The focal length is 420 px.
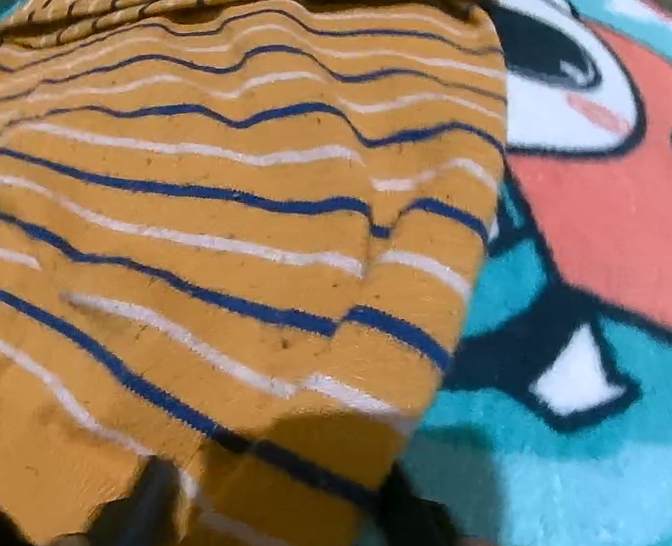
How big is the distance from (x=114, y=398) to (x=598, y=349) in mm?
170

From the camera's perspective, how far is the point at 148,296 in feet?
0.458

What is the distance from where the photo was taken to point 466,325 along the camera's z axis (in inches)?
5.23

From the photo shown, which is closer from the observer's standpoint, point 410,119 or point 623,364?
point 623,364

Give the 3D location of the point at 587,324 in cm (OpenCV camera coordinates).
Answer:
(9.1, 1.4, 13.0)

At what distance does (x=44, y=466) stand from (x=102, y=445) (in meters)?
0.028

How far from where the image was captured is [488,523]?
0.104 meters

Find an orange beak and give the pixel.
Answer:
[637, 212]

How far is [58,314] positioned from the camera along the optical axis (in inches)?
5.47

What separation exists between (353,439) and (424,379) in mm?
26

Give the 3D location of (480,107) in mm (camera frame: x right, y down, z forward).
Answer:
(65, -75, 169)

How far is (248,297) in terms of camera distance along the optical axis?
13.9 centimetres

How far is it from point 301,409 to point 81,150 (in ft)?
0.569

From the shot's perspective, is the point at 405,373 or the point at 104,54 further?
the point at 104,54

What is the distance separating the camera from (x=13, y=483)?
0.106 m

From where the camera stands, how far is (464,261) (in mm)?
126

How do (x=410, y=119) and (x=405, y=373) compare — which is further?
(x=410, y=119)

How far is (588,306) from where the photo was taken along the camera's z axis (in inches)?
5.23
